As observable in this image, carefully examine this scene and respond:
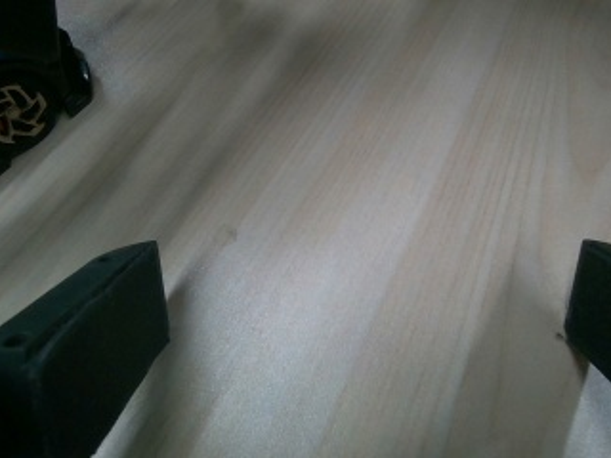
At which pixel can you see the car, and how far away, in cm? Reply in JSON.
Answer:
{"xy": [10, 115], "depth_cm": 11.6}

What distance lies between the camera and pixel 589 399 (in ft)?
0.288

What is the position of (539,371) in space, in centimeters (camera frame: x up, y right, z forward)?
(-3.2, 5.3, 9.1)

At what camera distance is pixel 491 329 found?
0.095m

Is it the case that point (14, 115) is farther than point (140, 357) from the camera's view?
Yes

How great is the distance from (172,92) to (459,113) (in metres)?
0.089

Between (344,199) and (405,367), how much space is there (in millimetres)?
46

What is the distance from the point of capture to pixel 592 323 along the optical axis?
0.075 m

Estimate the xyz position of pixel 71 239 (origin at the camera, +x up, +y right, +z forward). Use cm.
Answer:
(-0.3, -6.1, 11.0)

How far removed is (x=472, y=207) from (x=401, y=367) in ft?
0.155

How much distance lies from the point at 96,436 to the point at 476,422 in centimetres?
7.3

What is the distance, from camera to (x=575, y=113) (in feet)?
0.404

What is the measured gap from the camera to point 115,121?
12.8 centimetres

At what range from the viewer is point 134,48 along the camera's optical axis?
0.142 m

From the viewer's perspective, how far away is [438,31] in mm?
141

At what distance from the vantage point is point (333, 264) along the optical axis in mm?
104

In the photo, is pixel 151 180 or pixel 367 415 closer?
pixel 367 415

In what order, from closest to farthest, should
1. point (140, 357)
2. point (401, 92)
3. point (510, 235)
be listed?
point (140, 357)
point (510, 235)
point (401, 92)
